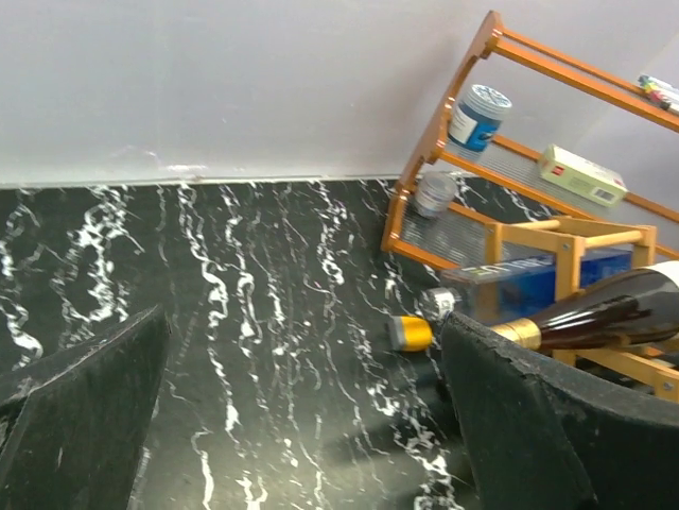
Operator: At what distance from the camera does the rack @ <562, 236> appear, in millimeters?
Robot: About 483 mm.
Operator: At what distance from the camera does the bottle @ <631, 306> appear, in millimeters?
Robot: About 436 mm.
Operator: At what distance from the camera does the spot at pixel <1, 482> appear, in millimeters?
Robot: About 66 mm.
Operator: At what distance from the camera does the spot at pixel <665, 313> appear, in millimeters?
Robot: About 445 mm.
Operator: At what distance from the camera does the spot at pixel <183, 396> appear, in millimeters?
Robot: About 496 mm.
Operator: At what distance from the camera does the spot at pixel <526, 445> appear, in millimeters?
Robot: About 92 mm.
